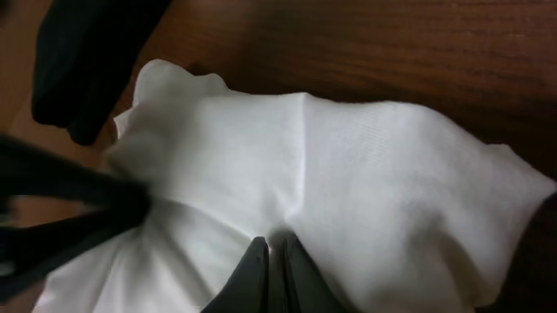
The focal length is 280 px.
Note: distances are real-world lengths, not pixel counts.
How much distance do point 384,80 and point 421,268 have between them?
74 millimetres

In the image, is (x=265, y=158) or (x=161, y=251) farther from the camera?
(x=161, y=251)

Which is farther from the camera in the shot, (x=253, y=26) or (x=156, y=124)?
(x=253, y=26)

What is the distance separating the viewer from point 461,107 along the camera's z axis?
9.3 centimetres

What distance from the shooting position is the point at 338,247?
3.33 inches

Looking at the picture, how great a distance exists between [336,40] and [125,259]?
0.159m

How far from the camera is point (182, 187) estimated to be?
0.142 meters

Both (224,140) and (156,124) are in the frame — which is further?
(156,124)

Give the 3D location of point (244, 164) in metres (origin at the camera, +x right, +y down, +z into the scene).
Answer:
(-0.013, 0.004, 0.117)

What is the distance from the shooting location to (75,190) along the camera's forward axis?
0.123 m

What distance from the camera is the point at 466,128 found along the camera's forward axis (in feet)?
0.298

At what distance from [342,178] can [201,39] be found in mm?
182

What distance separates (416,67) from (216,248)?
0.109 m

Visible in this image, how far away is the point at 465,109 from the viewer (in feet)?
0.305

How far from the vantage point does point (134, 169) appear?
165 mm

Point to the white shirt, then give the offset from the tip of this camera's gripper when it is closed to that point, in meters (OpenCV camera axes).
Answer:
(365, 175), offset (0.027, -0.029, -0.010)

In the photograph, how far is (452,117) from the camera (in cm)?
9.4

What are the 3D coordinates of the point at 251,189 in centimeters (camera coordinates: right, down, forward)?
(-1.0, 1.4, 11.3)
